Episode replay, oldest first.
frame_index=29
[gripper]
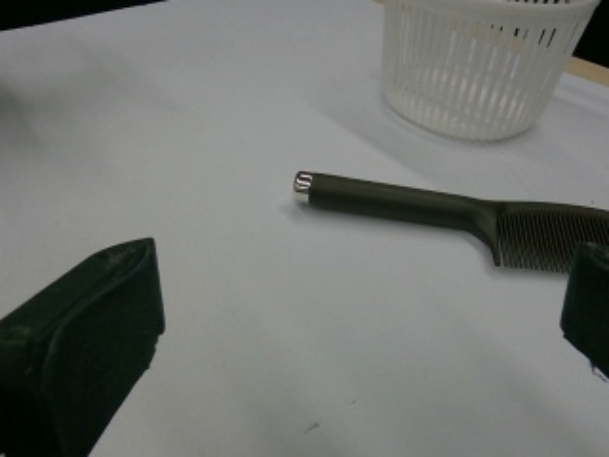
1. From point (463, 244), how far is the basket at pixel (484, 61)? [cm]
The direct distance between point (463, 244) and the basket at pixel (484, 61) works out to 11.7 cm.
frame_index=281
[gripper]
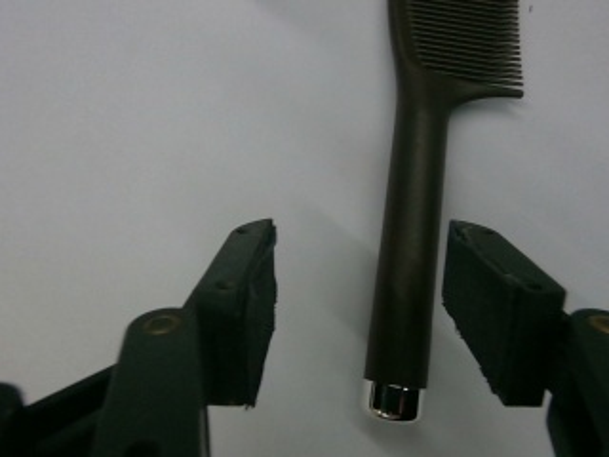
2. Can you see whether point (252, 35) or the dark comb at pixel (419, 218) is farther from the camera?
Of point (252, 35) and the dark comb at pixel (419, 218), the one with the larger depth is point (252, 35).
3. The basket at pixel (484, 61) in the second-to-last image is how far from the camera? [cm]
The range from the camera to the basket at pixel (484, 61) in the second-to-last image is 25.0 cm.
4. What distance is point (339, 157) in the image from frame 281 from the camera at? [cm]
The distance from the camera to point (339, 157) in the image from frame 281 is 15.4 cm.
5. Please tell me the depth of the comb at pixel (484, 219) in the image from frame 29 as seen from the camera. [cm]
The depth of the comb at pixel (484, 219) in the image from frame 29 is 22.2 cm.
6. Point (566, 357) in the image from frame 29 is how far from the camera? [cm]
The estimated depth of point (566, 357) in the image from frame 29 from the camera is 17.7 cm.
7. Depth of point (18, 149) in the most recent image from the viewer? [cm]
Along the camera's viewing axis, point (18, 149) in the most recent image is 16.9 cm out.
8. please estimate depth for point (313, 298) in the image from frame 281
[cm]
Seen from the camera, point (313, 298) in the image from frame 281 lies at a depth of 14.4 cm.
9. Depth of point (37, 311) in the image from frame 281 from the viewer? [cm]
The estimated depth of point (37, 311) in the image from frame 281 from the camera is 15.4 cm.
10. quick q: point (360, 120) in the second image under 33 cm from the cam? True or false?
true
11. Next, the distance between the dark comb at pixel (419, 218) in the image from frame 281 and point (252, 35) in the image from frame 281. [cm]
A straight line from the dark comb at pixel (419, 218) in the image from frame 281 to point (252, 35) in the image from frame 281 would be 10.5 cm long.
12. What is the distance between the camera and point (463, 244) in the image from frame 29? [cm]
Point (463, 244) in the image from frame 29 is at a depth of 22.7 cm.
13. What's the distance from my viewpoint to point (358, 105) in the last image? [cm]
The depth of point (358, 105) in the last image is 15.7 cm.
